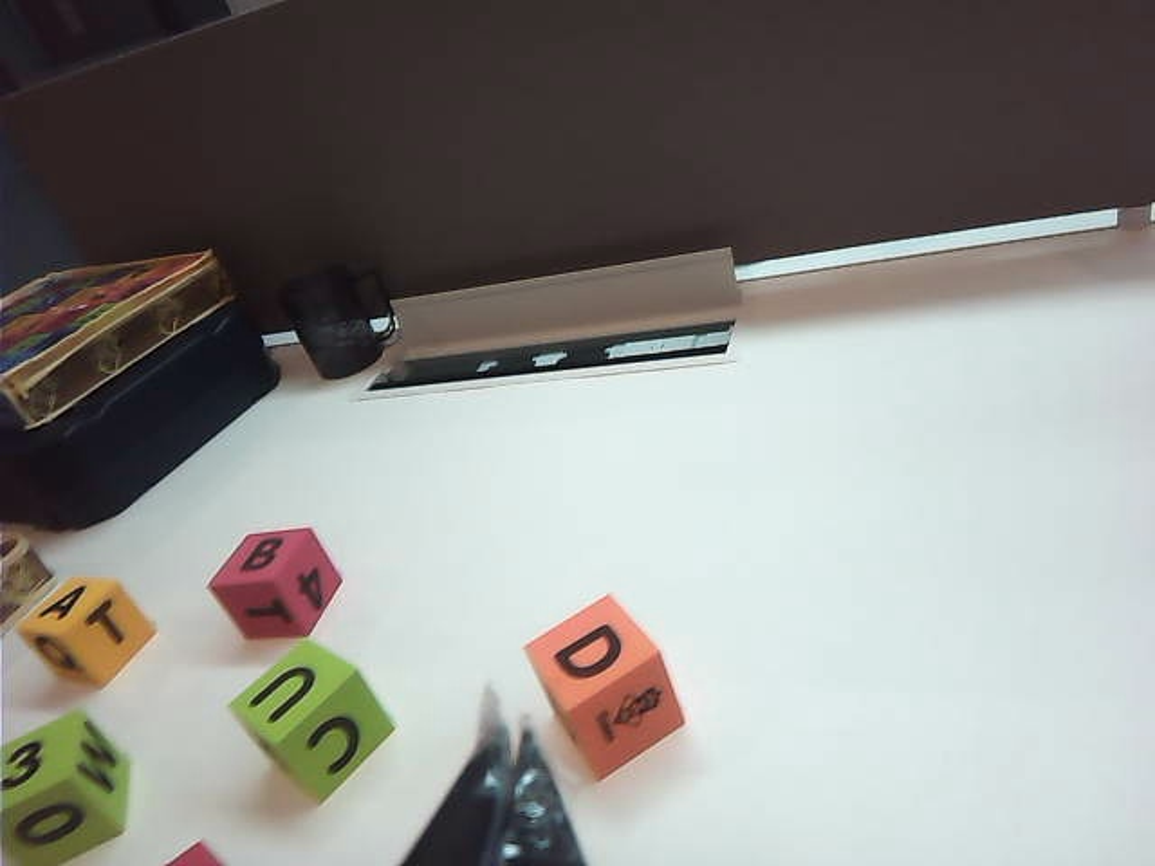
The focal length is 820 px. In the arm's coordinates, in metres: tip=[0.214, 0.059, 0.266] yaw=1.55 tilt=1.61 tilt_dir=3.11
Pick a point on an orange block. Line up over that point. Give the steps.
Orange block: pixel (605, 684)
Spot straight below the gripper: below the image
Error right in the image ≈ -0.043 m
Error up in the image ≈ 0.197 m
Image right, in the arm's axes = (cos(yaw), sin(yaw)) = (cos(1.55), sin(1.55)) = (0.021, 1.000)
Image up, in the arm's axes = (-sin(yaw), cos(yaw)) = (-1.000, 0.021)
Move = error right · image right + error up · image up = -0.043 · (0.021, 1.000) + 0.197 · (-1.000, 0.021) = (-0.198, -0.039) m
New position = tip + move = (0.214, 0.059) + (-0.198, -0.039) = (0.016, 0.020) m
Distance to move = √((-0.198)² + (-0.039)²) = 0.202 m
Lined up before moving (within 0.02 m)? 0.202 ≥ 0.02, so no
